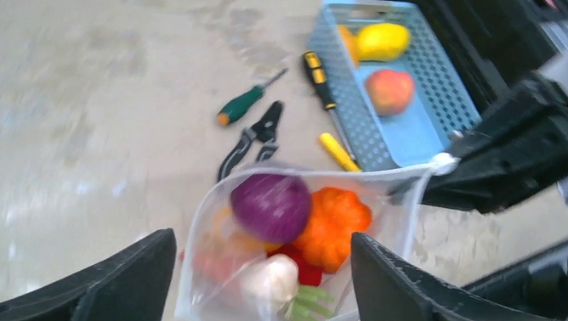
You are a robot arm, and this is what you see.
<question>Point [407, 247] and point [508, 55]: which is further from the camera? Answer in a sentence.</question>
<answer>Point [508, 55] is deeper.</answer>
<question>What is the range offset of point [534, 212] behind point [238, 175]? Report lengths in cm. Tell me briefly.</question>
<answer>36.0cm, approximately.</answer>
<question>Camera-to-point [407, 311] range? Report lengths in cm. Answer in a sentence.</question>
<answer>It's about 8.2cm away.</answer>
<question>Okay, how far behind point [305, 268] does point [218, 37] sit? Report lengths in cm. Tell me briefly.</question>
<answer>24.4cm more distance.</answer>
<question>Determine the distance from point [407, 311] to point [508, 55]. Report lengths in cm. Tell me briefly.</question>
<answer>roughly 59.2cm</answer>
